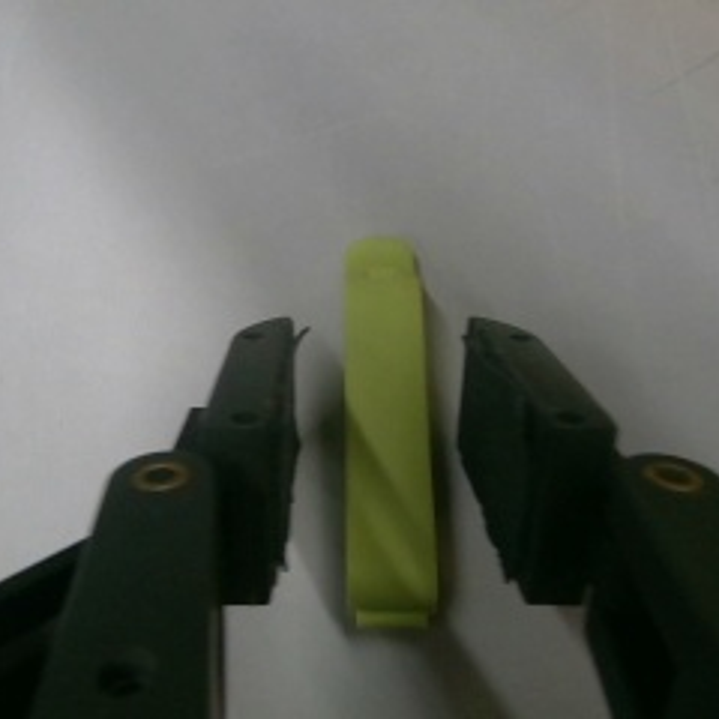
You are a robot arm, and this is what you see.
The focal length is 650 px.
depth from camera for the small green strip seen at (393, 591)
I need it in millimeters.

93 mm

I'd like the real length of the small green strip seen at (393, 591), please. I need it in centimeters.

6.7 cm

